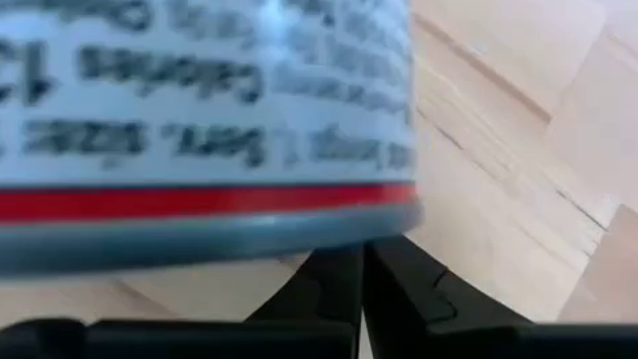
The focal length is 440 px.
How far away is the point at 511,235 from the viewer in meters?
0.12

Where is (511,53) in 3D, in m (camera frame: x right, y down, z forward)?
(0.053, -0.035, 0.120)

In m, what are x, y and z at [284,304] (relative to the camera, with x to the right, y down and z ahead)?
(-0.005, 0.018, 0.064)

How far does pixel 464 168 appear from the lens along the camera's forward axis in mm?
119

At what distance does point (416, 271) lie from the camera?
7.5 centimetres

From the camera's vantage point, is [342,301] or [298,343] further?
[342,301]

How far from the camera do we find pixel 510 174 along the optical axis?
0.398 feet

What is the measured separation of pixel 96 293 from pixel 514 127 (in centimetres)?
11.6

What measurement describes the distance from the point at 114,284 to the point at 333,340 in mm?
88

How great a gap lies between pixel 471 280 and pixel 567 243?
3.0cm

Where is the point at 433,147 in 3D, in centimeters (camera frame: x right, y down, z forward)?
(3.1, -0.9, 11.8)

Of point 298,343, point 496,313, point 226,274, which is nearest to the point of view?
point 298,343

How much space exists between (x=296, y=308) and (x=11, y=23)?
0.05 metres

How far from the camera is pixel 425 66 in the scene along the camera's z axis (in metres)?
0.12

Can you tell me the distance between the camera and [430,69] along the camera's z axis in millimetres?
117

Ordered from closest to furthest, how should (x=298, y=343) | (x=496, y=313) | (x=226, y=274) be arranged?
1. (x=298, y=343)
2. (x=496, y=313)
3. (x=226, y=274)

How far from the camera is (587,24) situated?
12.3 cm

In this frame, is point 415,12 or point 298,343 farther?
point 415,12

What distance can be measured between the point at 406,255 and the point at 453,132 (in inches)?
1.97

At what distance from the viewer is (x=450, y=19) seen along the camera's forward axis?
11.7 cm

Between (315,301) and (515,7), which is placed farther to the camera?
(515,7)

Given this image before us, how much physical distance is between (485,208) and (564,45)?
0.05 meters

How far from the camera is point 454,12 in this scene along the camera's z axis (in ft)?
0.39
